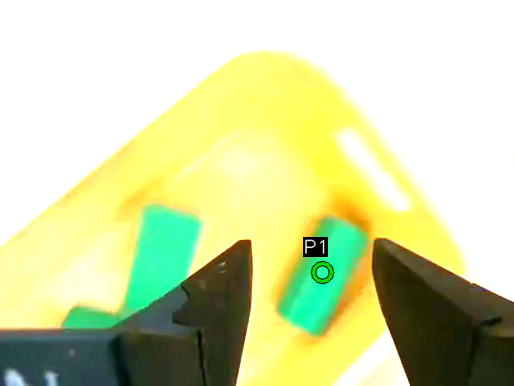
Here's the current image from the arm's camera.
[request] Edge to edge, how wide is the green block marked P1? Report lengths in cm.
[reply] 3.0
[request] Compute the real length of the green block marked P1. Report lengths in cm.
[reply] 6.4
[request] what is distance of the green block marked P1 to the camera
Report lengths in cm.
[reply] 18.5
